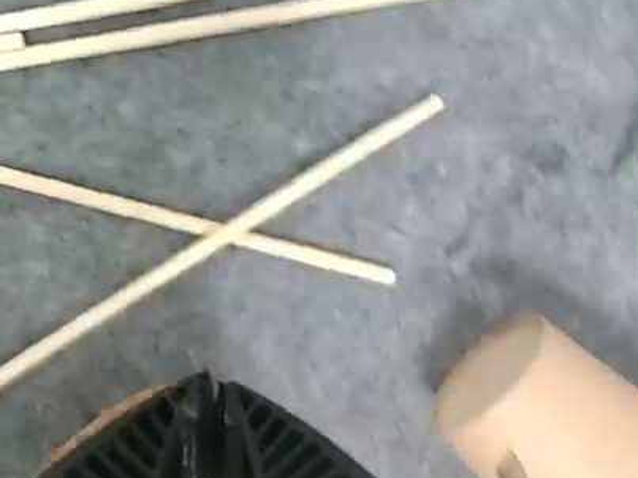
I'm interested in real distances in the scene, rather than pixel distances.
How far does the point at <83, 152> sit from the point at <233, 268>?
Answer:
I'd say 6.7cm.
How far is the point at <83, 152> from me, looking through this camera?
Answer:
24.8cm from the camera.
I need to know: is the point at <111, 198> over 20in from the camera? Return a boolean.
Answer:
false
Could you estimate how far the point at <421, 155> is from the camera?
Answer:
The depth is 27.2cm.
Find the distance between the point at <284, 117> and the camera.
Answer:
26.2cm.
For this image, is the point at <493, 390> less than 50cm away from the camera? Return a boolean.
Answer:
true
